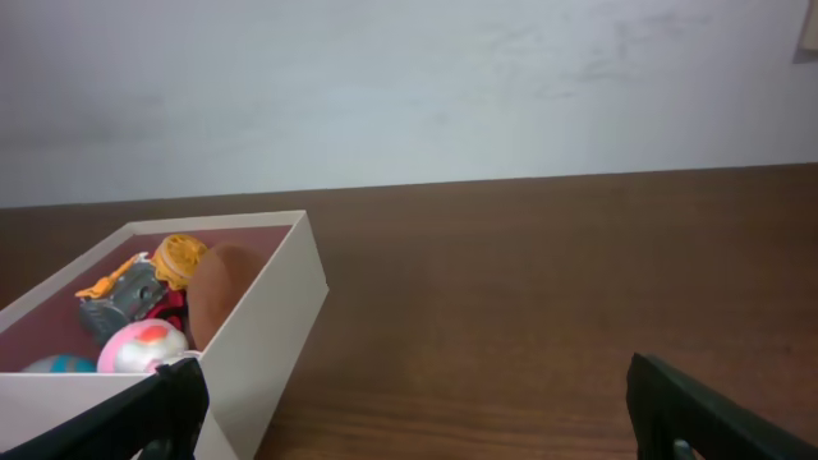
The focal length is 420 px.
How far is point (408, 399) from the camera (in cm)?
29.8
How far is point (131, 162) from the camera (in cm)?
70.8
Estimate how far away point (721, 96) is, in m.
0.514
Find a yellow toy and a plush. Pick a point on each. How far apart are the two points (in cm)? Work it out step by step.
Yellow toy: at (180, 251), depth ≈ 37.8 cm
Plush: at (231, 263), depth ≈ 33.4 cm
Offset across the image ≈ 6.6 cm
Depth offset = 37.8 - 33.4 = 4.4 cm
Distance = √(offset across the image² + depth offset²) = √(6.6² + 4.4²) = 7.9 cm
